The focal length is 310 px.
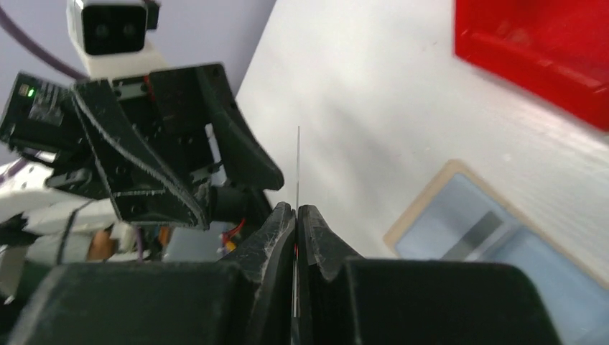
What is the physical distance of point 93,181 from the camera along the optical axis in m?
0.32

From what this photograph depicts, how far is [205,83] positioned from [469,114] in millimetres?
221

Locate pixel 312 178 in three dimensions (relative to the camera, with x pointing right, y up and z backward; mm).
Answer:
(15, -10, -422)

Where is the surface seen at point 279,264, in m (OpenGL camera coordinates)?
(-0.005, -0.023, -0.076)

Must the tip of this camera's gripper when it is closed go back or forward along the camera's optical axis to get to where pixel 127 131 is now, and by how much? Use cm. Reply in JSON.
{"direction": "forward", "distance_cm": 4.7}

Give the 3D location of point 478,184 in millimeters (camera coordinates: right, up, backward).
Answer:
(141, -11, -246)

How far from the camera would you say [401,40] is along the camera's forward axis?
333 millimetres

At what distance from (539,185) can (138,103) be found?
0.961 feet

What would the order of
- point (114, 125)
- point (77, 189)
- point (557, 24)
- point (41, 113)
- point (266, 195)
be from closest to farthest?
point (114, 125) < point (557, 24) < point (41, 113) < point (77, 189) < point (266, 195)

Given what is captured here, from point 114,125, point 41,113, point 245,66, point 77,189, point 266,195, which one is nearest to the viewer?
point 114,125

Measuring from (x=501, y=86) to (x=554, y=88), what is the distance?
5.9 centimetres

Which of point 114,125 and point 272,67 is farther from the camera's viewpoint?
point 272,67

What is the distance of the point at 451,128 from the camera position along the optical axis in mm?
272

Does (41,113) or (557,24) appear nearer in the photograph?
(557,24)

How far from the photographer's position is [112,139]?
0.624 feet

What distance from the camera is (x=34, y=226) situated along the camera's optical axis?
17.31 inches

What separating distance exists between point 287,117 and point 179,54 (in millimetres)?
315

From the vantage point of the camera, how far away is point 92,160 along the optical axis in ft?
0.99

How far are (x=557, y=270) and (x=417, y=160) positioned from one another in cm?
13.4

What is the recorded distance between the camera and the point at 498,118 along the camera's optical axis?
0.24 m

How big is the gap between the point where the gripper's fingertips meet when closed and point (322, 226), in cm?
4.4

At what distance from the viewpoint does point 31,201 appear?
374 mm

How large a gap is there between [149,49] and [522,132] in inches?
11.60

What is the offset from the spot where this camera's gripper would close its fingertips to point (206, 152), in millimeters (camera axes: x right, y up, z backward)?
(-81, 34, -122)

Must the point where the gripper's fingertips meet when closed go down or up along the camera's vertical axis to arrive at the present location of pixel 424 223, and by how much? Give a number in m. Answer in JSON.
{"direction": "down", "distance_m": 0.029}

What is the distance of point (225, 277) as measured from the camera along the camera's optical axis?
0.04m

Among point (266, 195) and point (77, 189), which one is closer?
point (77, 189)
